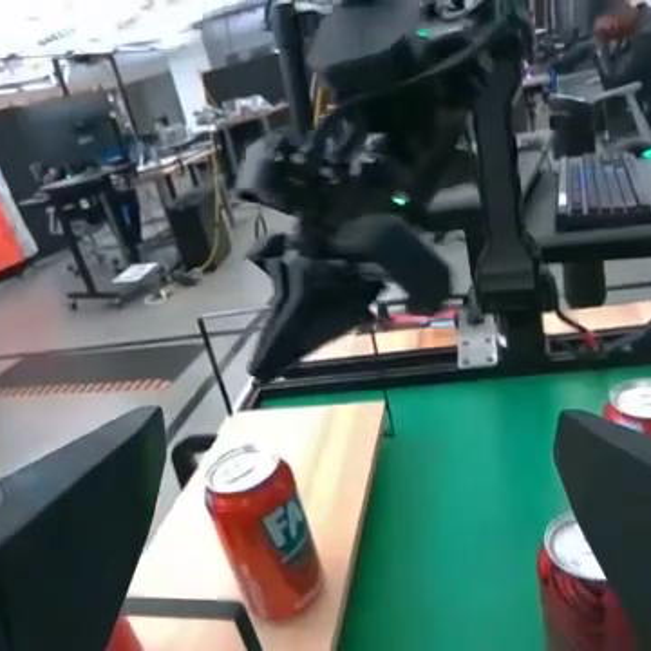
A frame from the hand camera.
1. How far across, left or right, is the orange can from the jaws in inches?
Looks like 1.7 inches to the left.
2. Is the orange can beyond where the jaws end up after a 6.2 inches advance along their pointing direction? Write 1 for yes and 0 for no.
1
